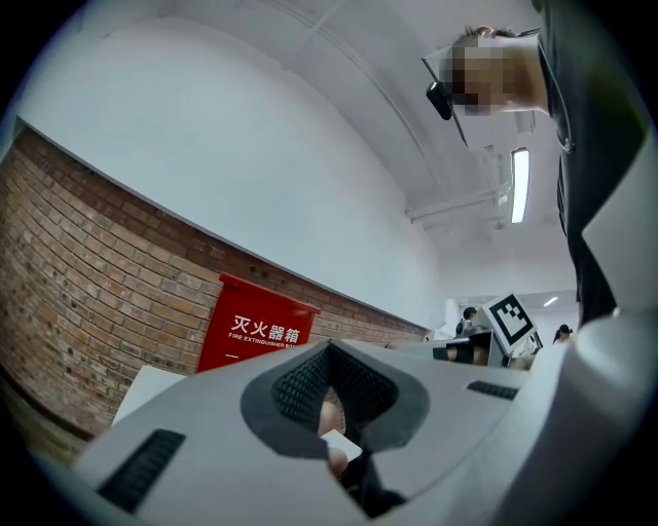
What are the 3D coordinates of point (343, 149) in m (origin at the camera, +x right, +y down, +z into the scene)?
(0.133, -1.019, 1.203)

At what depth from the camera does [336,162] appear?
111.2cm

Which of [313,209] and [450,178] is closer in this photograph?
[313,209]

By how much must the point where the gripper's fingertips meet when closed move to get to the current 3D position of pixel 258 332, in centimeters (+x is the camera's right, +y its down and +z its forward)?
(-21.9, 15.5, 30.9)

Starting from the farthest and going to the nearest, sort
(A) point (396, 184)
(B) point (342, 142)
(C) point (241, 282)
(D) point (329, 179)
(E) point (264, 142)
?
(A) point (396, 184), (B) point (342, 142), (D) point (329, 179), (E) point (264, 142), (C) point (241, 282)

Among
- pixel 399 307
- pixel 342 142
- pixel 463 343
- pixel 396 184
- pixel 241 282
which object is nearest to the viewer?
pixel 463 343

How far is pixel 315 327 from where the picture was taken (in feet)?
3.326

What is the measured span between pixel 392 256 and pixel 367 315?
25.95 inches

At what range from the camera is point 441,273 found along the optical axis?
297.9 centimetres

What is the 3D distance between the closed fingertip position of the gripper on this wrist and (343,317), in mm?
1167

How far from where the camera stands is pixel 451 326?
3.213 meters

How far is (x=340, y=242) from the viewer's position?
1059 mm

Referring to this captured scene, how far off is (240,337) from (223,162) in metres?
0.771

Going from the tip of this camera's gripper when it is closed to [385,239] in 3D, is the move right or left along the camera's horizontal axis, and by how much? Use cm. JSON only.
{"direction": "right", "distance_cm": 54.8}

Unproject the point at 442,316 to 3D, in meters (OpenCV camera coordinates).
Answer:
(2.288, 1.088, 2.628)

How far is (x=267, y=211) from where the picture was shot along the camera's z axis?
732 millimetres

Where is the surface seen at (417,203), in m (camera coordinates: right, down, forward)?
(1.348, -0.901, 2.083)

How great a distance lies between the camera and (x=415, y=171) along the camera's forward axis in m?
1.690

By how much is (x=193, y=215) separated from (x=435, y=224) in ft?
10.289

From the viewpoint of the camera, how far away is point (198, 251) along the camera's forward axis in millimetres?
617

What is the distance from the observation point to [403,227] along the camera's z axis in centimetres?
184.8

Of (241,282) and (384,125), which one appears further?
(384,125)

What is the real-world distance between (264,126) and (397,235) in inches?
63.27

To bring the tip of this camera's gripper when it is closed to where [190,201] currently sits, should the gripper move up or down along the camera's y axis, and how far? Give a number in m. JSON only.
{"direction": "up", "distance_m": 0.311}

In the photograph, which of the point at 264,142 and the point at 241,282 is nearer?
the point at 241,282

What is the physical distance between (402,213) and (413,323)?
1.500 metres

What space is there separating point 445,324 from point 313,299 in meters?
3.148
